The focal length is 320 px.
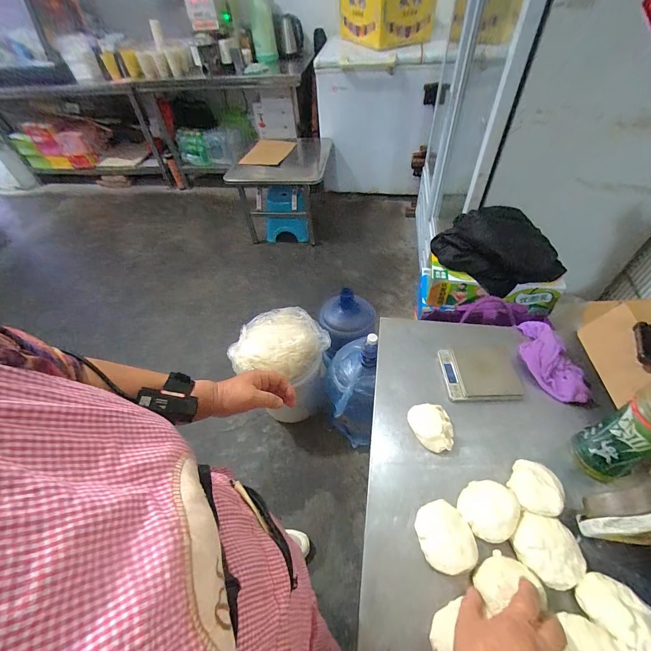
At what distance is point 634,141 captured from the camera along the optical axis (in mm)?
822

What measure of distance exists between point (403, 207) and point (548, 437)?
7.626 ft

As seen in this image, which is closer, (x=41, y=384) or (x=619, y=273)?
(x=41, y=384)

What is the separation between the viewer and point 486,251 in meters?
0.89

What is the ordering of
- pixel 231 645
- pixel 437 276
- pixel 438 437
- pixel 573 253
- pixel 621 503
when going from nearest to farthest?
1. pixel 231 645
2. pixel 621 503
3. pixel 438 437
4. pixel 437 276
5. pixel 573 253

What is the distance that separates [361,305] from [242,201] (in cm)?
154.4

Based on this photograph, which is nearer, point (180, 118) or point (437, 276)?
point (437, 276)

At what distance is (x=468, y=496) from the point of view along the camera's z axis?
0.45 metres

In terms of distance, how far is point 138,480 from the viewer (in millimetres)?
210

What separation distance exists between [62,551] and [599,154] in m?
1.25

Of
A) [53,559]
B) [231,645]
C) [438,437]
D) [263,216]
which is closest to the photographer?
[53,559]

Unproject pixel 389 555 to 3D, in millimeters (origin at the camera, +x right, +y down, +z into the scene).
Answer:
(85, 308, 427)

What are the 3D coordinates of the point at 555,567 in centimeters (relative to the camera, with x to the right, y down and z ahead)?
(27.7, 29.2, 38.4)

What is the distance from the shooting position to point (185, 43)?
1822mm

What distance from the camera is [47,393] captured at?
0.669 ft

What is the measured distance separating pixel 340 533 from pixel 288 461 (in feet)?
1.05

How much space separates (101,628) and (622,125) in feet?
4.09

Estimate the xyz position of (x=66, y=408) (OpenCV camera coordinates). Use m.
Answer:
(-0.168, 0.054, 0.207)

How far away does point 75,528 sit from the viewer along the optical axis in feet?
0.53

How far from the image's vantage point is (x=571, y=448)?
0.49 metres

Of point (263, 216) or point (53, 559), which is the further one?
point (263, 216)

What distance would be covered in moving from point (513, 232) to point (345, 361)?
2.081 feet

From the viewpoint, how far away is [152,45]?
1892 millimetres
